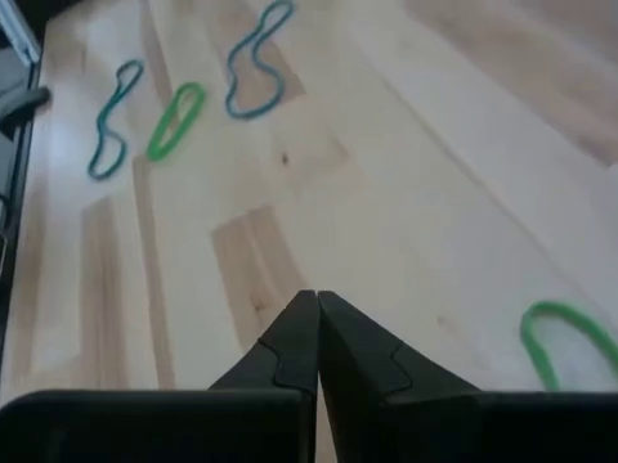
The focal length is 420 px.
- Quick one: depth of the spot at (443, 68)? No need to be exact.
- It's roughly 0.25 meters from the lens.
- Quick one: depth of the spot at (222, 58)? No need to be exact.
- It's roughly 0.34 meters from the lens.
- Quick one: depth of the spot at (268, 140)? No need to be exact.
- It's roughly 0.26 meters from the lens.
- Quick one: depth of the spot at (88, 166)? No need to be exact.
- It's roughly 0.31 meters from the lens.
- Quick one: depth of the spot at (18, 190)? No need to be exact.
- It's roughly 0.32 meters from the lens.
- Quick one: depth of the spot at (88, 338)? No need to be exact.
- It's roughly 0.22 meters from the lens.
